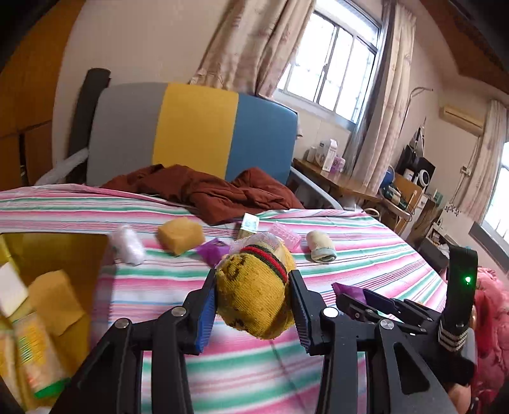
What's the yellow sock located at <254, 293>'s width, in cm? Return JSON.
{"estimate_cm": 3.9}
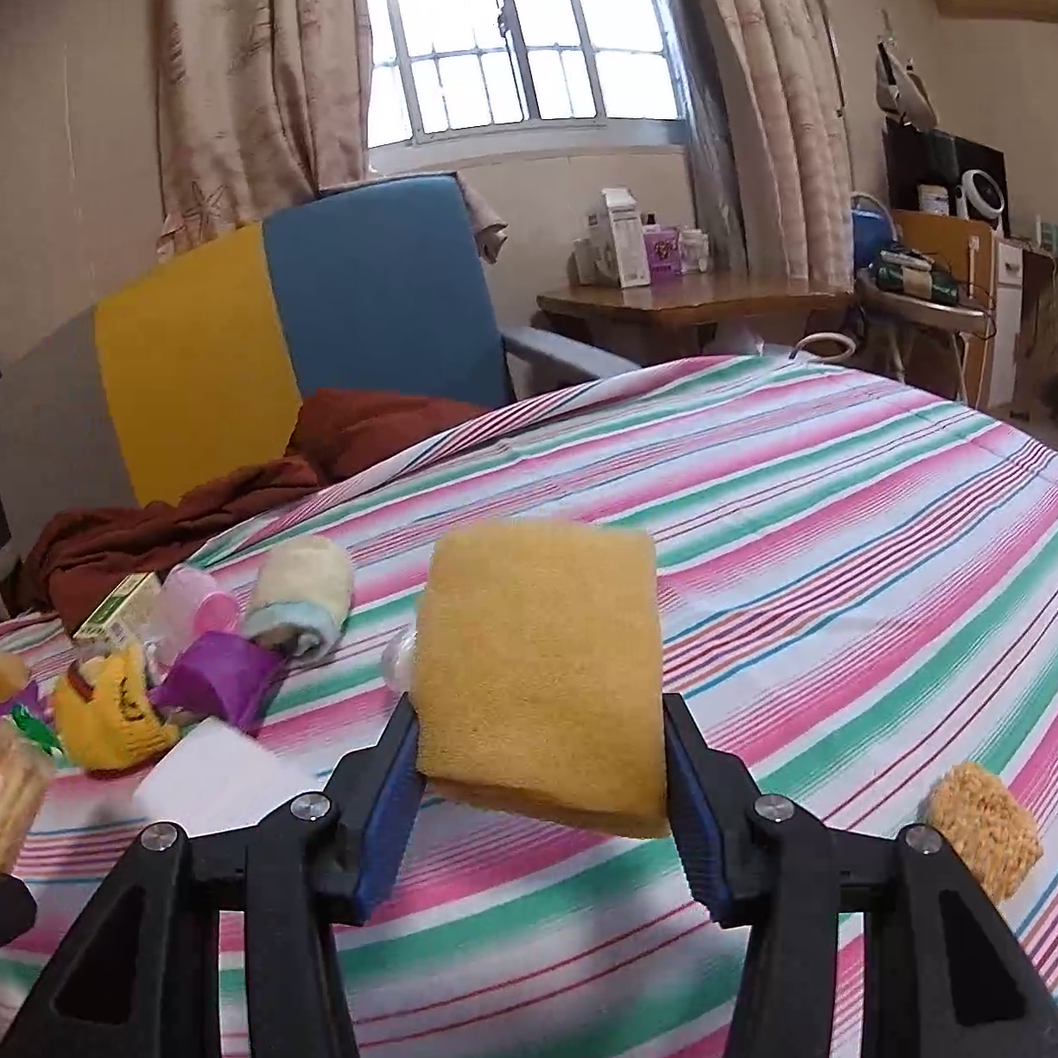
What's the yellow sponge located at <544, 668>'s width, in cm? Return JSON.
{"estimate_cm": 5.4}
